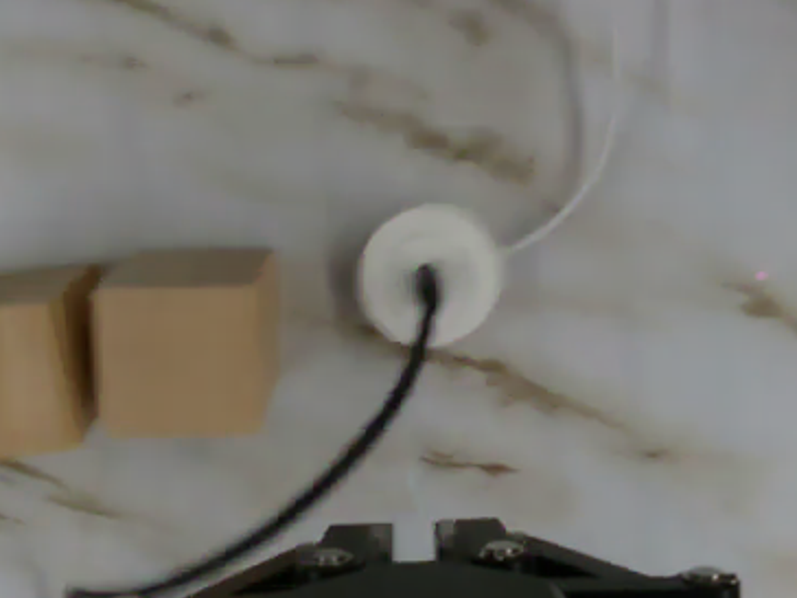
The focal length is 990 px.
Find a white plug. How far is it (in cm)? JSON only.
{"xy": [434, 237], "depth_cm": 40.5}
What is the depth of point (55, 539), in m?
0.46
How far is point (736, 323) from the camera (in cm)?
44.0
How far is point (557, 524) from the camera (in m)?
0.47
